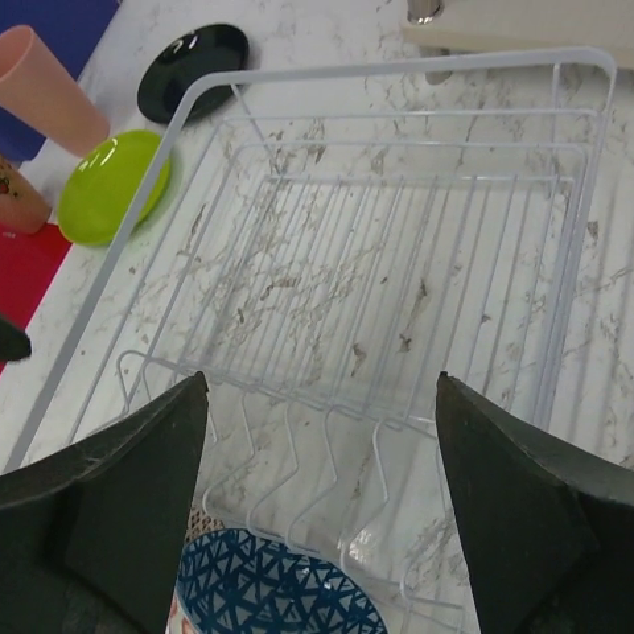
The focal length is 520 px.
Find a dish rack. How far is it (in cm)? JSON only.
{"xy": [359, 251], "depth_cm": 43.1}
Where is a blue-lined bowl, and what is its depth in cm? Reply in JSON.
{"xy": [242, 584], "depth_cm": 30.4}
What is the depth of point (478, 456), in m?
0.108
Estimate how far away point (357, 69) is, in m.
0.351
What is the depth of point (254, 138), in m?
0.536
